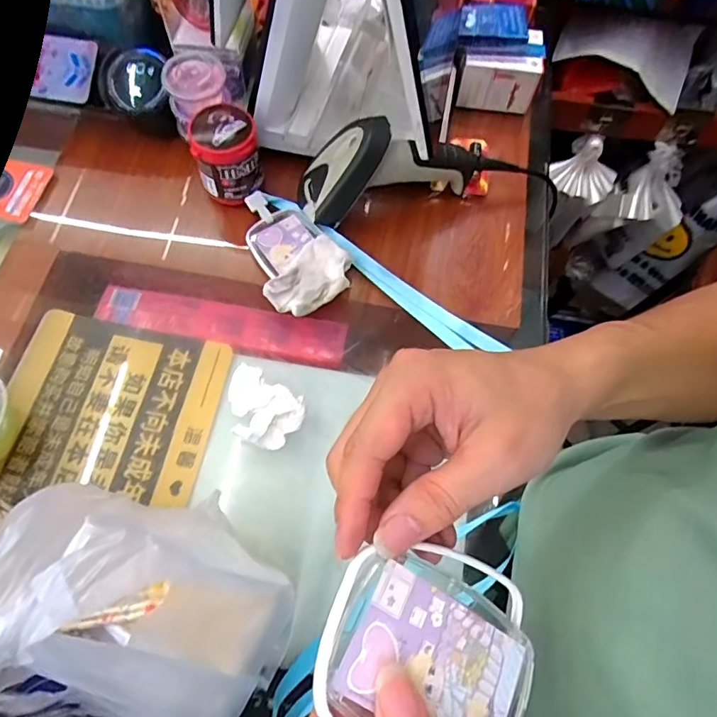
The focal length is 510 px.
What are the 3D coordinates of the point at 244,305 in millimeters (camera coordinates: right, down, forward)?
(-124, -58, 551)

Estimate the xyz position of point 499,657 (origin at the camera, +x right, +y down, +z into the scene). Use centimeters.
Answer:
(6.4, 13.6, 22.9)

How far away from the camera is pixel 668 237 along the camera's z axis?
1071 mm

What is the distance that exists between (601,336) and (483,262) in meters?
0.299

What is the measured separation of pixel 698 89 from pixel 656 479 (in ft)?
2.996

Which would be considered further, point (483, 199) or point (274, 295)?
point (483, 199)

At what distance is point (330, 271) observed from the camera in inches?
19.27

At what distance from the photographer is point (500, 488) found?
0.209 metres

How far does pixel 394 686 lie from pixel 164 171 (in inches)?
22.26

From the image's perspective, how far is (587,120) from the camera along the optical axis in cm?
91.3

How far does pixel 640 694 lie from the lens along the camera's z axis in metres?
0.228

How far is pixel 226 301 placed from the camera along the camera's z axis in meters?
0.547

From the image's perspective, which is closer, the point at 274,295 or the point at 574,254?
the point at 274,295

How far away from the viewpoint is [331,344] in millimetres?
543

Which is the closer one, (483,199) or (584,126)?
(483,199)

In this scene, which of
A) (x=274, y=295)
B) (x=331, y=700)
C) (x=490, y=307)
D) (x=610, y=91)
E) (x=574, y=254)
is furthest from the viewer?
(x=574, y=254)

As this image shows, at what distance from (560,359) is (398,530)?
0.361 ft

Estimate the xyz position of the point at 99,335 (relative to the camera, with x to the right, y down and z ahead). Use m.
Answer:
(-0.265, -0.024, 0.516)

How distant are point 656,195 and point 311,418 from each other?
87.7cm

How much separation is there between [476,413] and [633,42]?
2.990 ft

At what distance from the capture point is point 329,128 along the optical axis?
0.530 meters

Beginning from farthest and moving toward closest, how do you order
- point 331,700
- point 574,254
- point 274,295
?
point 574,254, point 274,295, point 331,700

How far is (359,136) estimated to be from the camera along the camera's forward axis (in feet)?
1.541
